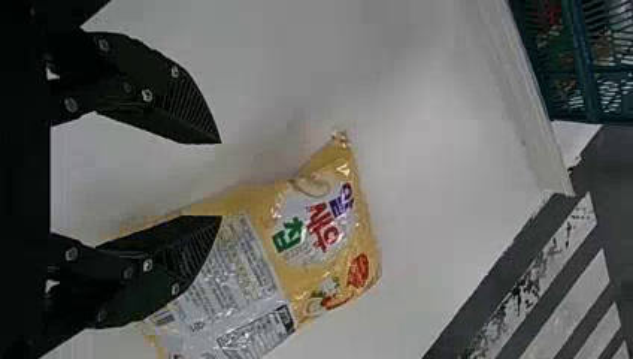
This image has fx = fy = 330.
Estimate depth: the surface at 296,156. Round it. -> 33 centimeters
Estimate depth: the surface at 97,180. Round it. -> 26 centimeters
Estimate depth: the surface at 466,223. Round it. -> 48 centimeters
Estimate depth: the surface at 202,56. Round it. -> 27 centimeters
